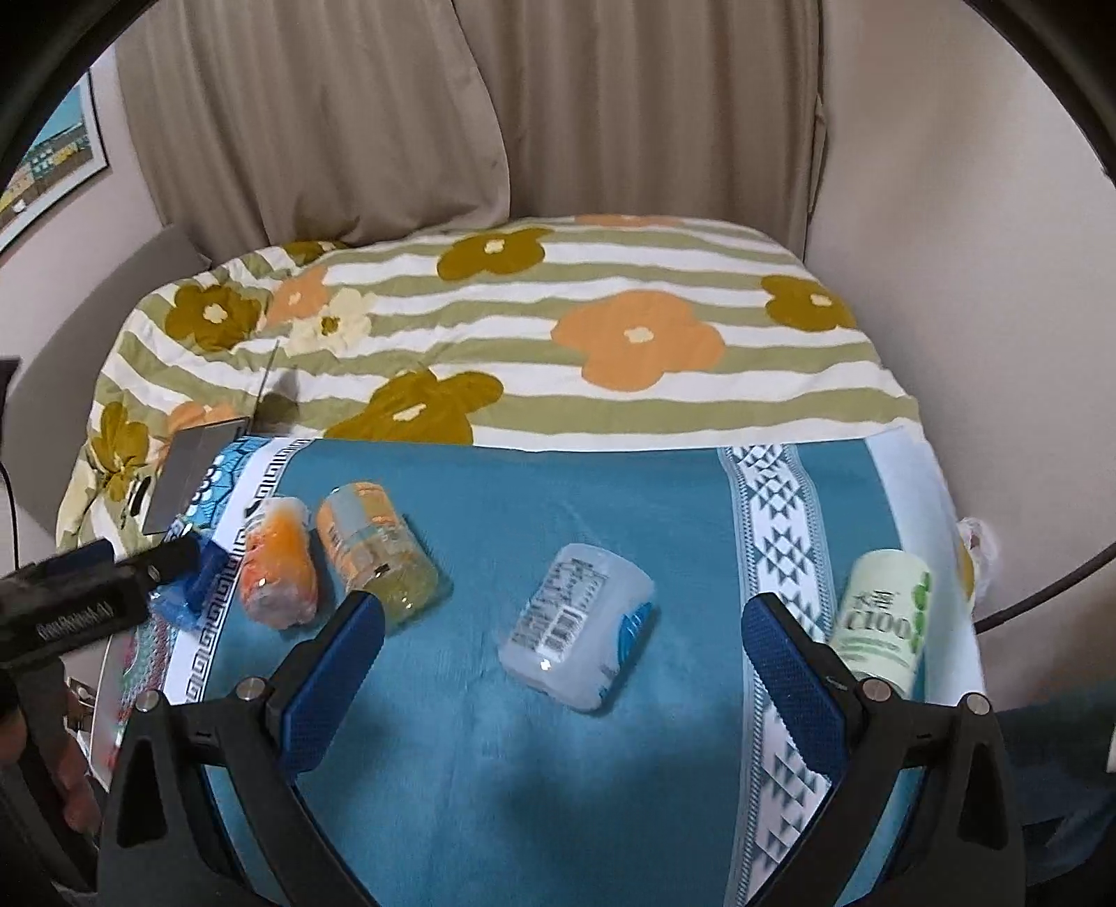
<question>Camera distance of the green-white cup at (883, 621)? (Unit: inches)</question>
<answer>6.7</answer>
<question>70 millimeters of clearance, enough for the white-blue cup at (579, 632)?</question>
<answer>yes</answer>
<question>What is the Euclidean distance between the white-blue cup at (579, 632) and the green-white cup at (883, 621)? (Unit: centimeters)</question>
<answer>16.5</answer>
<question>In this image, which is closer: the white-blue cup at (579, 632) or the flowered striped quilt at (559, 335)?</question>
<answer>white-blue cup</answer>
